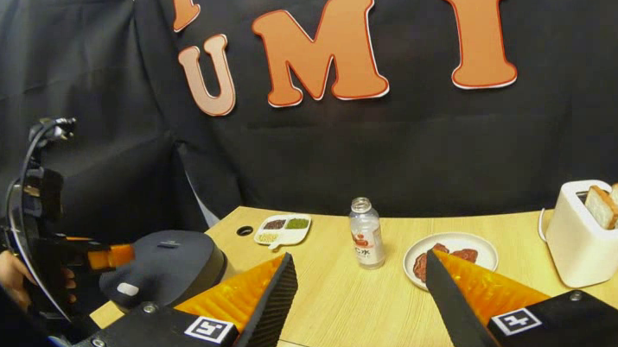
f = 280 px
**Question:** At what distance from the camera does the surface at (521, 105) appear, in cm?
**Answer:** 50.2 centimetres

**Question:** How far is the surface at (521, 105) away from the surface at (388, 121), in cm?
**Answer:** 35.2 centimetres

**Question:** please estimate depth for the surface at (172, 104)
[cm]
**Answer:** 102.2 centimetres

